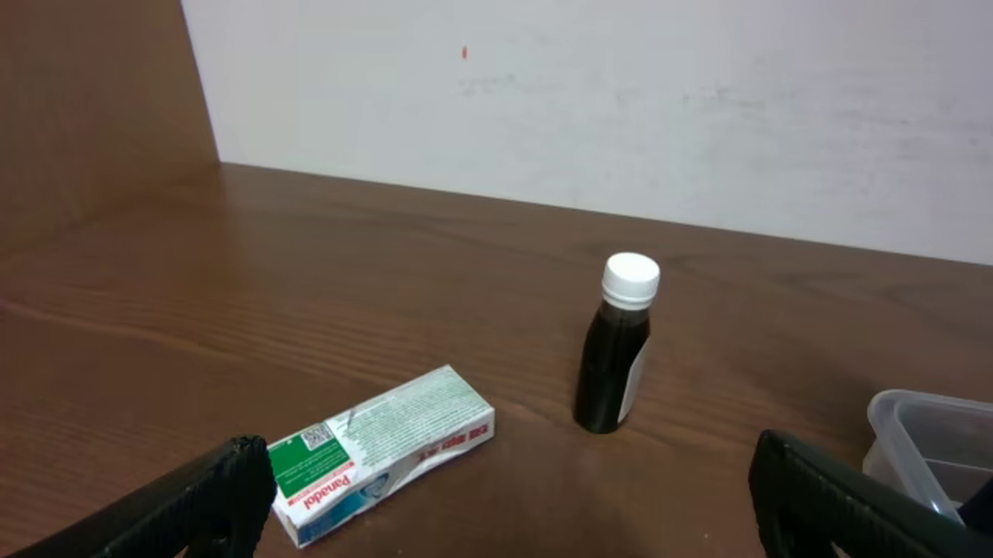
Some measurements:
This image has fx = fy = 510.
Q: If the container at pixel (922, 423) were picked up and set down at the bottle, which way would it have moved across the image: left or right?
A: left
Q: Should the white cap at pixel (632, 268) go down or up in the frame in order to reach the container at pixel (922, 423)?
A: down
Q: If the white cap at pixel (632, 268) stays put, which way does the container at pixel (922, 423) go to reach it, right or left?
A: left
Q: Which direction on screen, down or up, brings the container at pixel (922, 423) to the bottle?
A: up
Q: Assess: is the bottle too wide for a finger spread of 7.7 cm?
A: no
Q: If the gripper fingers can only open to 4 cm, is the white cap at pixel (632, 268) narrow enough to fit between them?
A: yes
